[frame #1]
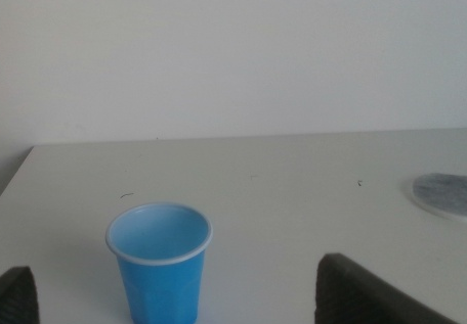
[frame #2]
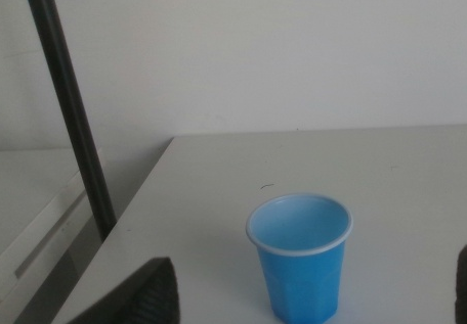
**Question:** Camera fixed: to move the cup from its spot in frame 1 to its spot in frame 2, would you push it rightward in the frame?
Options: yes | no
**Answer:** yes

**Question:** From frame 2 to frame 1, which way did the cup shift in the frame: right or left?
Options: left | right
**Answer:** left

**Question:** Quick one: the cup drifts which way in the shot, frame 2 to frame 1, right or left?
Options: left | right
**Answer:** left

